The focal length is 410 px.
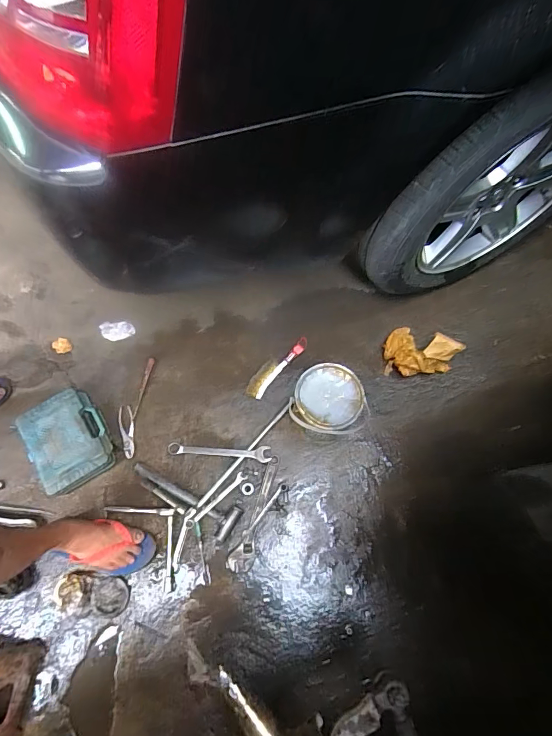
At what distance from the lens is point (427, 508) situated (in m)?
1.049

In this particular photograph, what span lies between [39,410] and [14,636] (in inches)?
20.11

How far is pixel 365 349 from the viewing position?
1.187 meters

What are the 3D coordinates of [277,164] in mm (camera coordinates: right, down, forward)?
(3, -361, 725)

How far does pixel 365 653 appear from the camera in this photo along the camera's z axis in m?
0.934

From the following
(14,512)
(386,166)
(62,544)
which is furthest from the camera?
(14,512)

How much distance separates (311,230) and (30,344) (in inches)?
33.87

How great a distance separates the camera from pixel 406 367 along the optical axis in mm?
1145

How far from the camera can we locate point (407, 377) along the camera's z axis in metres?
1.163

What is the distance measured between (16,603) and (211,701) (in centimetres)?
49.7

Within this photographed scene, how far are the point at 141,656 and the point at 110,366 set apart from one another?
0.717 m

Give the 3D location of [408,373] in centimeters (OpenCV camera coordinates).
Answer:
(37.3, 1.6, 115.1)

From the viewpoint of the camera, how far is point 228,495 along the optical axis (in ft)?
3.402

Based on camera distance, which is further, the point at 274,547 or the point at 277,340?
the point at 277,340

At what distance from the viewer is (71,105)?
513 mm

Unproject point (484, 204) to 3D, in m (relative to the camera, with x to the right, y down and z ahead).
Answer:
(0.514, -0.404, 1.009)

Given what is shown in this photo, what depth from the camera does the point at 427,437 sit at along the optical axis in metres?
1.131

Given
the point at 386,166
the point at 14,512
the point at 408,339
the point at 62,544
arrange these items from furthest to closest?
the point at 408,339 → the point at 14,512 → the point at 62,544 → the point at 386,166

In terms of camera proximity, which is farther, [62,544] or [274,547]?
[274,547]

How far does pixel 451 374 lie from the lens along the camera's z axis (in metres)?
1.188

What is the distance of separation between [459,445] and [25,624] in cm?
115.0

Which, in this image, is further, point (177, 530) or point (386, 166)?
point (177, 530)

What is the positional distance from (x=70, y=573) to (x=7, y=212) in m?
1.086
